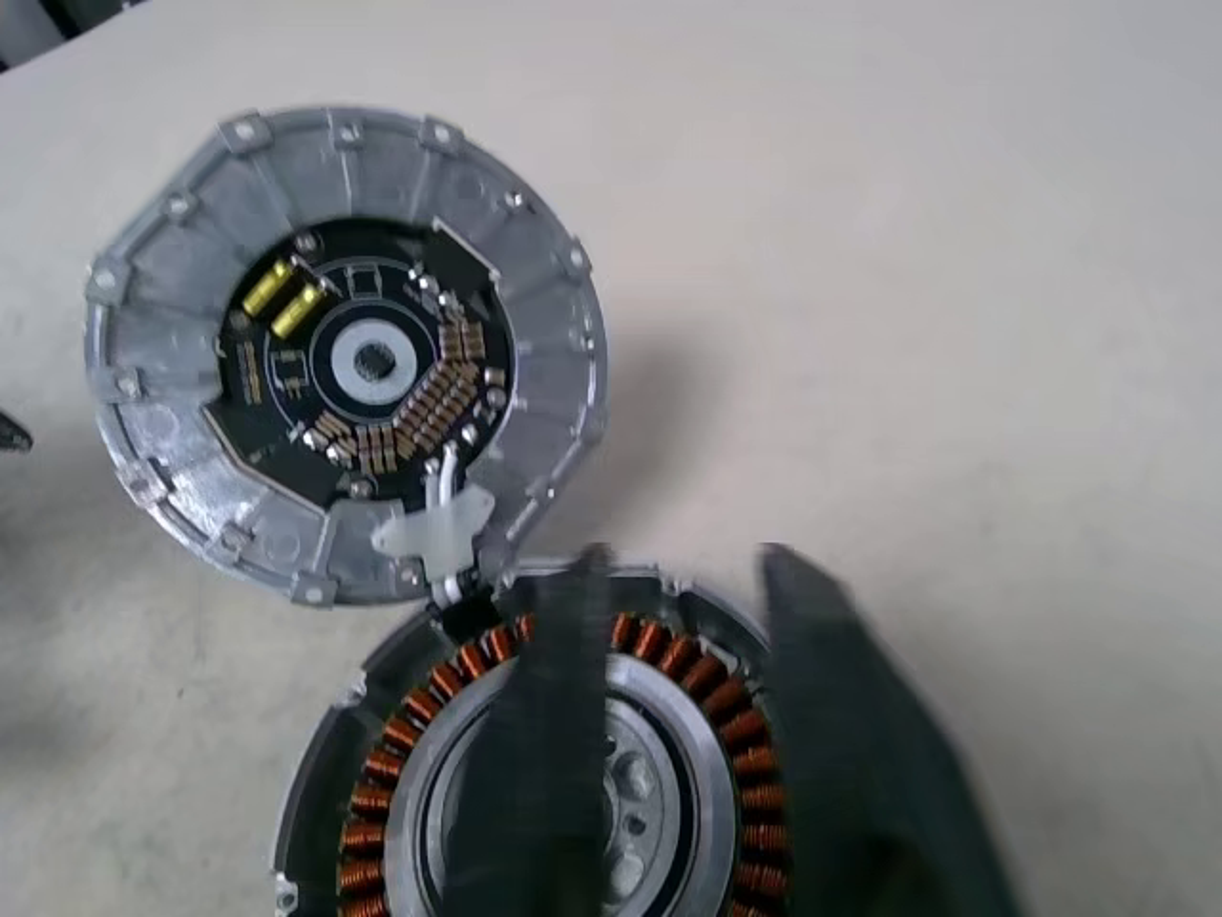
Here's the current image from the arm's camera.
Would rotating the camera to the left push the lid further from the centre of view?
(A) yes
(B) no
B
If your eyes travel up the frame, which of the lid or the grey metal housing is the final one they meet?
(A) the grey metal housing
(B) the lid
A
